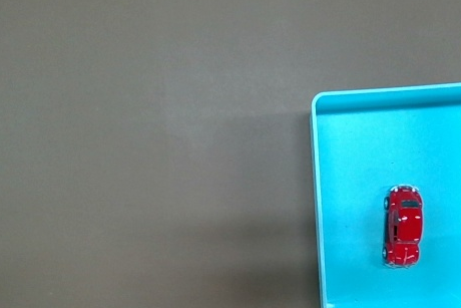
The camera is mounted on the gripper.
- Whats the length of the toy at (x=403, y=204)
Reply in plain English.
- Tip to tip, the toy at (x=403, y=204) measures about 11.0 cm.
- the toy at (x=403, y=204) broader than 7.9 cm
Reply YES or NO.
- NO
